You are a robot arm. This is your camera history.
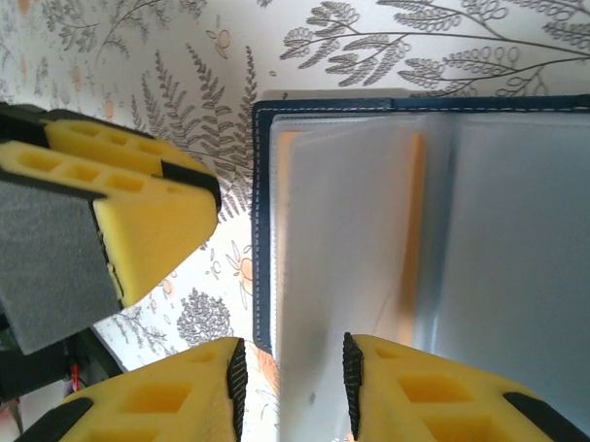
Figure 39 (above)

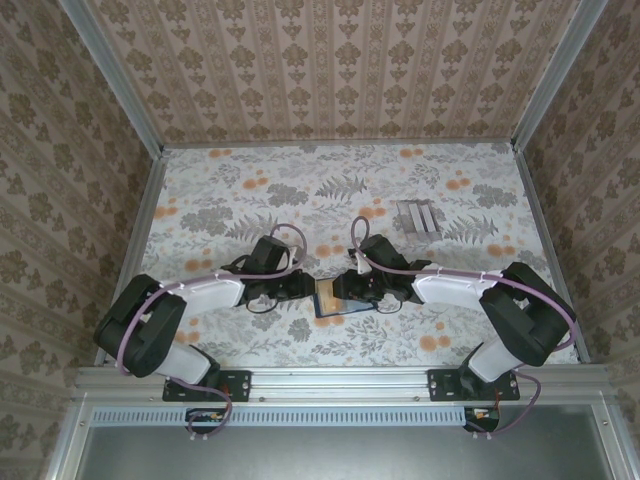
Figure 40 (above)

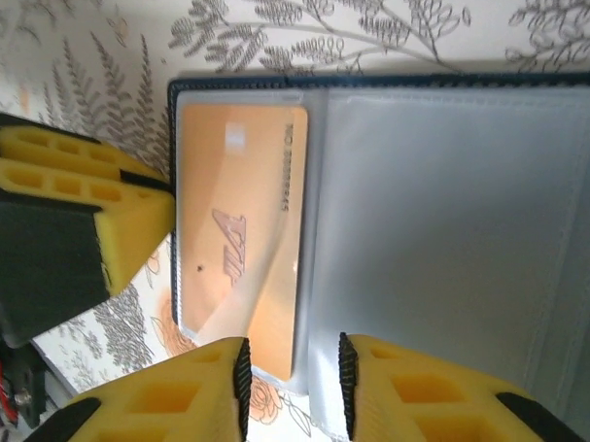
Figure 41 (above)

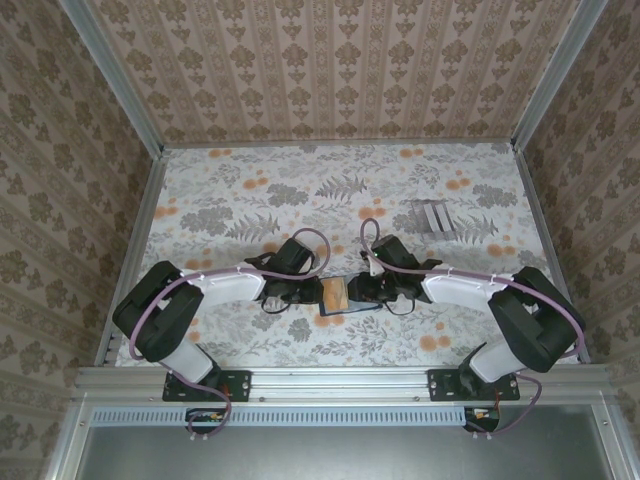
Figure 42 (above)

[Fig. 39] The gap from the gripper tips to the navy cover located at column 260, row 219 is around 74 mm.
